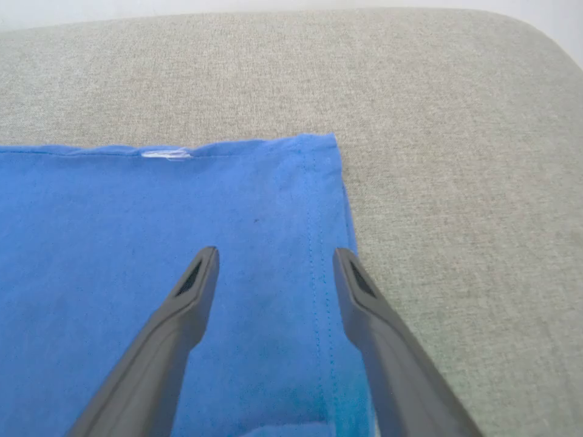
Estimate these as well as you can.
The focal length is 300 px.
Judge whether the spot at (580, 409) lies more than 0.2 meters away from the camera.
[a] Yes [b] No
b

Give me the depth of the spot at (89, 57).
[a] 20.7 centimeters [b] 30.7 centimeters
a

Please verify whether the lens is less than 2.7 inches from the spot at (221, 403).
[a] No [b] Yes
a

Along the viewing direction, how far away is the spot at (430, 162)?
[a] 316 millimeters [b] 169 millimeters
b

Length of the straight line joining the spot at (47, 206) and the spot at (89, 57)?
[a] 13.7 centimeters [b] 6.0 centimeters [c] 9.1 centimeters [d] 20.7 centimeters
a

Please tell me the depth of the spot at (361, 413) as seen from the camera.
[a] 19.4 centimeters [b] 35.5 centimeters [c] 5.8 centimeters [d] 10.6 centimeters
d

